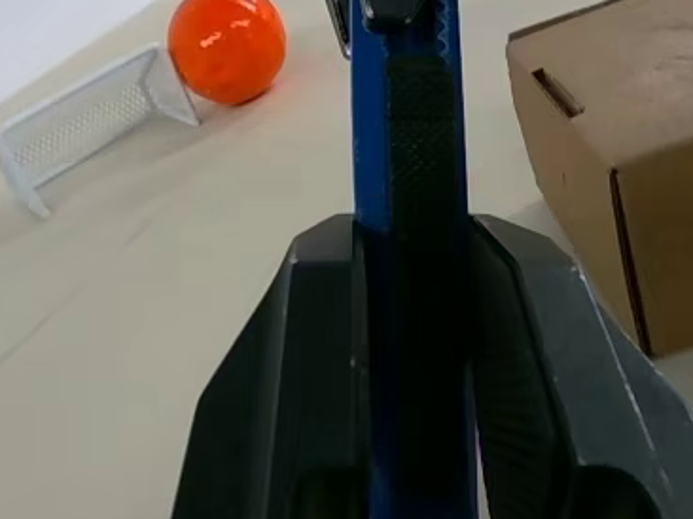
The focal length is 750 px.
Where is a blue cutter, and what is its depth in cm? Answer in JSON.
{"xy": [404, 222], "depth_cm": 8.5}
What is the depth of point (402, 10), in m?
0.092
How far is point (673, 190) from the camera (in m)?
0.167
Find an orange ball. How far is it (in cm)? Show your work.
Location: (226, 44)
Edges: (169, 24), (282, 61)
Size in the image = √((282 - 169)² + (61 - 24)²) = 119 px
Physical size ≈ 6.8 cm
Distance from the camera = focal length · physical size / size in the image = 750 · 6.8 / 119 = 42.9 cm
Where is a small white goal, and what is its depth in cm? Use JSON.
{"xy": [93, 125], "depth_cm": 43.4}
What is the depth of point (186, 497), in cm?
6.0
